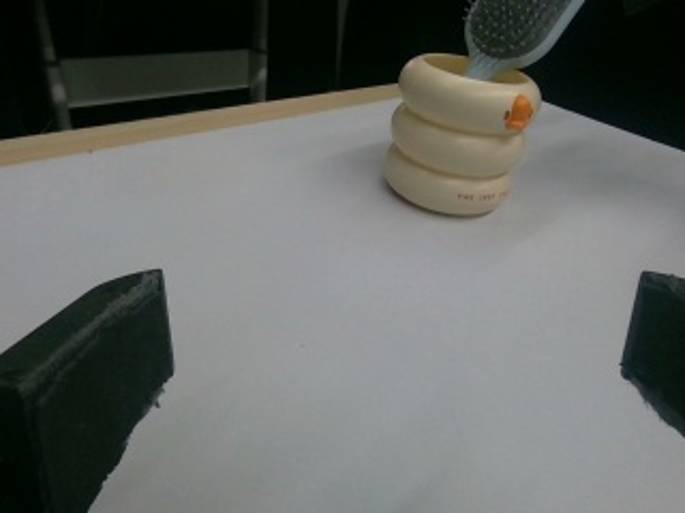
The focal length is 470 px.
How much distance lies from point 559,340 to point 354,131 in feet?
0.987

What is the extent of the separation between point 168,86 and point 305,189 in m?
1.607

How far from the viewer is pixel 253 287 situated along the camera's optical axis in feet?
0.853

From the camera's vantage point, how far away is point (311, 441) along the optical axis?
0.188 meters

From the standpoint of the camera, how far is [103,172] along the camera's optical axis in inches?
13.42

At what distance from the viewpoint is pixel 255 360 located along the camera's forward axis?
8.62 inches

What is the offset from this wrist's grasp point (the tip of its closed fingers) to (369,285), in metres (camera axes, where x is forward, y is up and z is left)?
(0.162, -0.010, -0.003)

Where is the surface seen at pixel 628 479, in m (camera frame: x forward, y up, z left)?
(0.192, -0.095, -0.121)

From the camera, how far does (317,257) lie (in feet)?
0.956

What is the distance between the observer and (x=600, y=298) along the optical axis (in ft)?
0.973

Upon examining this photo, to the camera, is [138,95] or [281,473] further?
[138,95]

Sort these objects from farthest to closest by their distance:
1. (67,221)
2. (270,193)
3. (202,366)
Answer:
(270,193) > (67,221) > (202,366)

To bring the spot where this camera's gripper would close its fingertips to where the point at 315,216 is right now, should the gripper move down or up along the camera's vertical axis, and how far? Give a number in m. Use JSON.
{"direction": "up", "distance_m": 0.035}

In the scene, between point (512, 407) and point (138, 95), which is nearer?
point (512, 407)

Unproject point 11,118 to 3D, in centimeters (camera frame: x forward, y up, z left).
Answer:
(123.6, 36.3, 86.8)

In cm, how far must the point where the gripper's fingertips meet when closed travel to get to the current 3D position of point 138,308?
6.0

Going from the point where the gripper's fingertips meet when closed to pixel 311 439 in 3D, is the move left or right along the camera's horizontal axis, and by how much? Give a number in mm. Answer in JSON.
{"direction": "left", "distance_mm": 25}

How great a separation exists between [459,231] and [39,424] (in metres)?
0.312

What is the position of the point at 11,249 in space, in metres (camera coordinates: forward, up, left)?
(0.259, 0.004, 0.182)

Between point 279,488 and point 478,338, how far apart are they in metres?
0.132

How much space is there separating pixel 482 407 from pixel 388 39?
1.557m

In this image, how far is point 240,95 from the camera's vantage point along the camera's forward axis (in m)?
2.101

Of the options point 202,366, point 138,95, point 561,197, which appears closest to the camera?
point 202,366

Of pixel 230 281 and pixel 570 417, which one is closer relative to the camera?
pixel 570 417

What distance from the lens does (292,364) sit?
0.720 feet

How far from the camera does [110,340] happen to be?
6.7cm

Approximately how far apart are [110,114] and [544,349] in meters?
1.820
